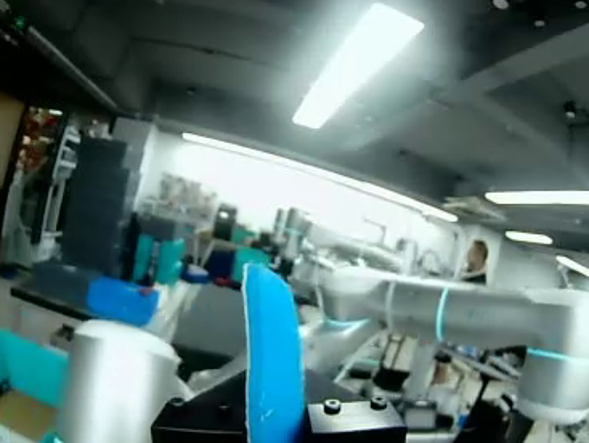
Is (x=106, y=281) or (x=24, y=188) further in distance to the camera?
(x=24, y=188)

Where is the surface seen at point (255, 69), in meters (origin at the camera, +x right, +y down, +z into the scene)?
(-0.390, -1.625, 3.358)

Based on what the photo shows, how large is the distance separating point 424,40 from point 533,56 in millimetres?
940

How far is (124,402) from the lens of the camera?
0.696 ft

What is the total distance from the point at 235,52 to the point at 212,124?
5.705 ft

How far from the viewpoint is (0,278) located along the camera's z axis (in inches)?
107.25

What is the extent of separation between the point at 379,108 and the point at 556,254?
15.569ft

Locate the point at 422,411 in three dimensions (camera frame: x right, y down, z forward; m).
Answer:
(0.822, 1.164, 1.771)

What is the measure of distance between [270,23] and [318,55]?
1.828 feet

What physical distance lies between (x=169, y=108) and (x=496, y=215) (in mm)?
5388

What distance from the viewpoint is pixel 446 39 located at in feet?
7.009

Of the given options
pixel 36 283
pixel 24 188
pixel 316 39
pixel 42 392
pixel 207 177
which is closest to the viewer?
pixel 42 392

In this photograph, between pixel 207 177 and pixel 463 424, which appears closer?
pixel 463 424

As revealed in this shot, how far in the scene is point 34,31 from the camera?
207.9 cm

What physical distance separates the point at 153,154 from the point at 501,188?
5.185 metres

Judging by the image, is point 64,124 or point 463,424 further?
point 64,124

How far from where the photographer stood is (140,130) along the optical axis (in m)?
4.555

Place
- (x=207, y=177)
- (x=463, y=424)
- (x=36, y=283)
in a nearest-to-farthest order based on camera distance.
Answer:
(x=36, y=283) → (x=463, y=424) → (x=207, y=177)

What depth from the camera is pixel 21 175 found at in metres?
3.232

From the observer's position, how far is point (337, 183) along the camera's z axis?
5216mm

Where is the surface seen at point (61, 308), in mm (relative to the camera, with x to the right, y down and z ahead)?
(-1009, 362, 1187)

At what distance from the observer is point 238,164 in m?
5.061

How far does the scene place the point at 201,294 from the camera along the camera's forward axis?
6.963 feet
